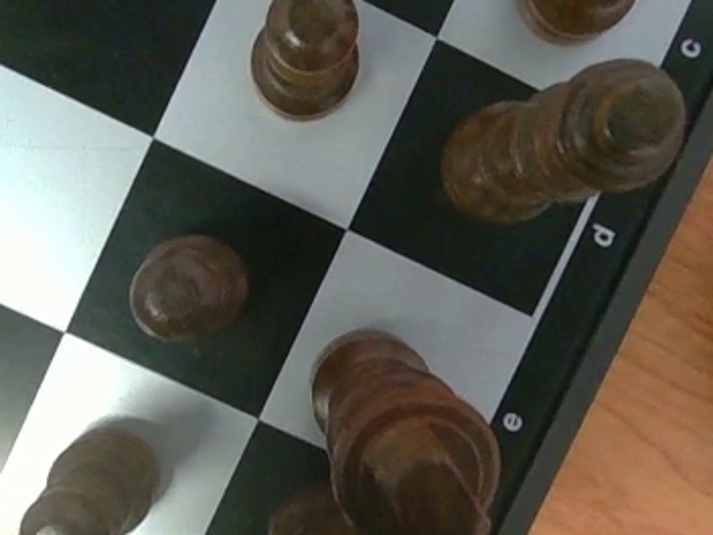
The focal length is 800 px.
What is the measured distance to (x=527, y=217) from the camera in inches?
4.71

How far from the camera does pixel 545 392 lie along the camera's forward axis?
0.124 meters

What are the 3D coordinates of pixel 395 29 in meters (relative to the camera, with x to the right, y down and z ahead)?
(0.006, -0.035, 0.120)

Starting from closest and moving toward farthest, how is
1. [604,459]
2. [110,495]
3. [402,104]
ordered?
[110,495], [402,104], [604,459]

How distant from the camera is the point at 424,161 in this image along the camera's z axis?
12.1 cm

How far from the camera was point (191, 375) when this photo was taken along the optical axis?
0.388 feet

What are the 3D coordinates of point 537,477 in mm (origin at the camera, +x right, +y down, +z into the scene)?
(28, 33, 124)

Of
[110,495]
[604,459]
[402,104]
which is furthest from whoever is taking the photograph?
[604,459]

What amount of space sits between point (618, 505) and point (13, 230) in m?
0.113

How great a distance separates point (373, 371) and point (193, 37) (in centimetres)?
5.7

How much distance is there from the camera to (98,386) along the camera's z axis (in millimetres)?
117

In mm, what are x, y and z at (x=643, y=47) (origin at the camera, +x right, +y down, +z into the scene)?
(44, -33, 124)

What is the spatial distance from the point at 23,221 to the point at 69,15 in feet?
0.101

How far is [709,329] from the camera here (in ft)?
0.472

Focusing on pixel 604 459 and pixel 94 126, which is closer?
pixel 94 126

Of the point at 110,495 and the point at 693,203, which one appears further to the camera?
the point at 693,203

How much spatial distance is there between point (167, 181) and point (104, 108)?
1.4cm

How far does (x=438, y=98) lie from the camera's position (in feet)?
0.397

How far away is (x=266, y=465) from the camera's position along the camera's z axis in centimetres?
12.0

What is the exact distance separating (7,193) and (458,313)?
0.070m

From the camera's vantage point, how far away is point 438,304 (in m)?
0.122

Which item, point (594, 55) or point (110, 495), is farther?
point (594, 55)

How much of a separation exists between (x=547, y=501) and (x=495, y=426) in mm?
29
